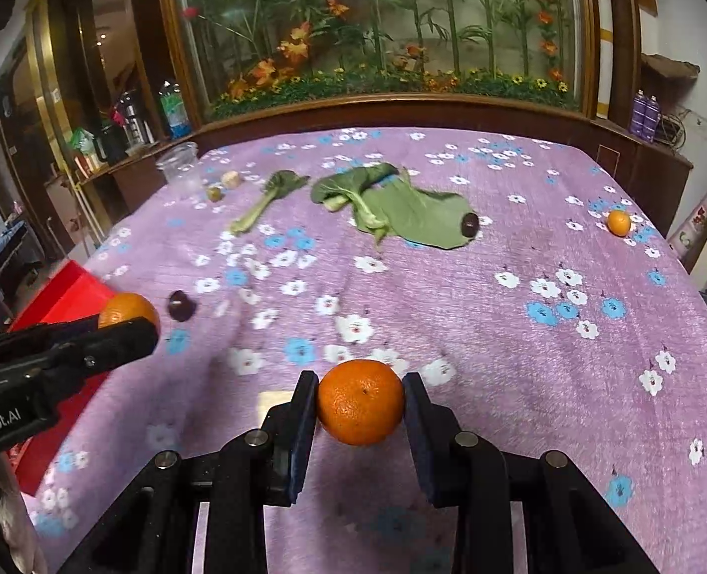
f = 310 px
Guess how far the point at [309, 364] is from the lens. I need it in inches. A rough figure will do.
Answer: 8 in from the camera.
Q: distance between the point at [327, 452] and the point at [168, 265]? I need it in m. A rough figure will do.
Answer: Around 0.29 m.
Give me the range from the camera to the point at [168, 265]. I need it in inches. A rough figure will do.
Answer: 12 in or so.
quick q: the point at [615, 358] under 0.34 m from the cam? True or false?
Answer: True.
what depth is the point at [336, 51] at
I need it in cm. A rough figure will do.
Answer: Approximately 100 cm.
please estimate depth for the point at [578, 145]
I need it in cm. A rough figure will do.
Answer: I'd say 95 cm.
